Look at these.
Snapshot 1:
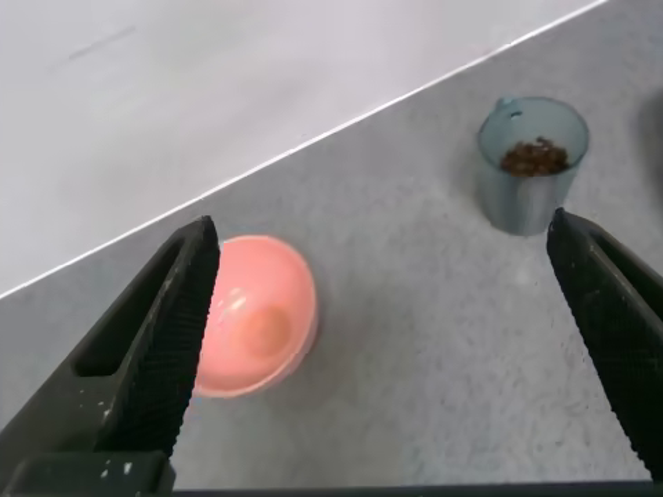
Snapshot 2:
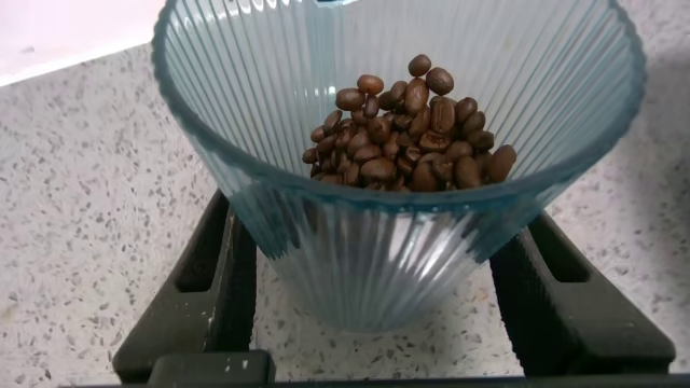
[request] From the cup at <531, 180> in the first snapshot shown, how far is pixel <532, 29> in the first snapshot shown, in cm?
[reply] 31.3 centimetres
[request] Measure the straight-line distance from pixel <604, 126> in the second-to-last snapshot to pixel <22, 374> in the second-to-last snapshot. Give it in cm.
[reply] 71.0 centimetres
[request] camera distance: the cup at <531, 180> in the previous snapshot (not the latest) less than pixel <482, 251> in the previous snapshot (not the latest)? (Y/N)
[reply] Y
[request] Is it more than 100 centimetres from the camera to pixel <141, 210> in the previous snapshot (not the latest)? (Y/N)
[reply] N
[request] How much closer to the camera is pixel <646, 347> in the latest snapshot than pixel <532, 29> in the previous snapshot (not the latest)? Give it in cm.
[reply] 47.2 centimetres
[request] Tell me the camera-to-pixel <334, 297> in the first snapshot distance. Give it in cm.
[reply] 46.0 centimetres
